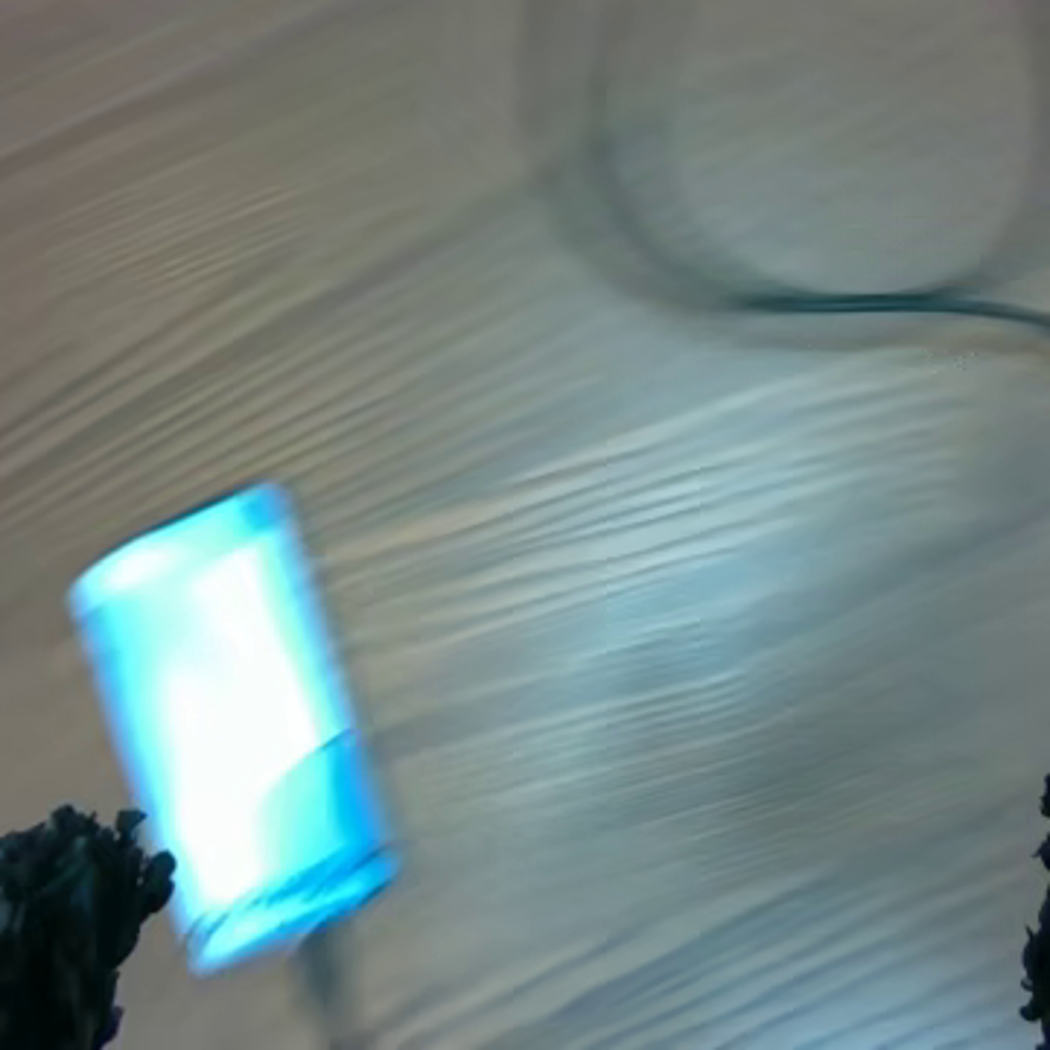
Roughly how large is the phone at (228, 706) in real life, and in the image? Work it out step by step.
Real span ≈ 16.1 cm
Opposite edges: (171, 524), (302, 938)
Span in pixels = √((302 − 171)² + (938 − 524)²) = 434 px
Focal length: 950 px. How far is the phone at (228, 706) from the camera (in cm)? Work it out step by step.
Distance from the camera = focal length × real span / span in pixels = 950 × 16.1 / 434 = 35.2 cm
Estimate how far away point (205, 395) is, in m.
0.374
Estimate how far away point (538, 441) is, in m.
0.352
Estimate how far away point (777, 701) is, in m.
0.329
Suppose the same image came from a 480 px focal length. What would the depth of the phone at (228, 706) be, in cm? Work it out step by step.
Distance from the camera = focal length × real span / span in pixels = 480 × 16.1 / 434 = 17.8 cm
